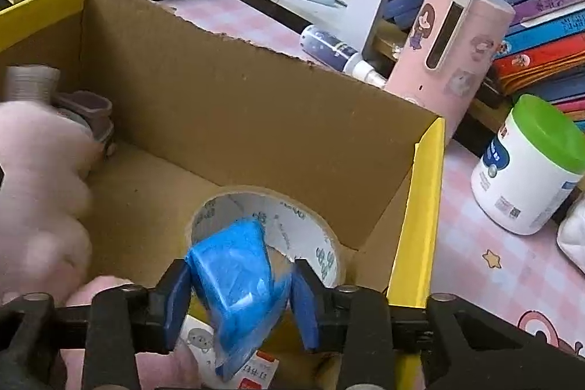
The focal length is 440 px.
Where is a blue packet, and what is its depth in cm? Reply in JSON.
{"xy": [241, 285], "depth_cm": 12.8}
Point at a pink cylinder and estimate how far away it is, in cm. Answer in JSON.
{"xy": [445, 42], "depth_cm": 32.4}
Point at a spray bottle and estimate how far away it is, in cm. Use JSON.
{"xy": [334, 56], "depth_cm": 45.7}
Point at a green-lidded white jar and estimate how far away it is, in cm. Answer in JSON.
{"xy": [531, 169], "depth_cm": 29.6}
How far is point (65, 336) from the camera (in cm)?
8.4
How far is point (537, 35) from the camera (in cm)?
39.0
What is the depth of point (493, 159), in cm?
33.3
